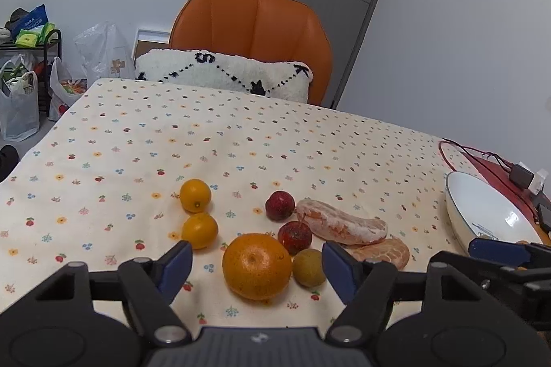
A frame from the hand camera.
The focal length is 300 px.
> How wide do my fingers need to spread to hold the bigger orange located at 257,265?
About 4.3 cm.
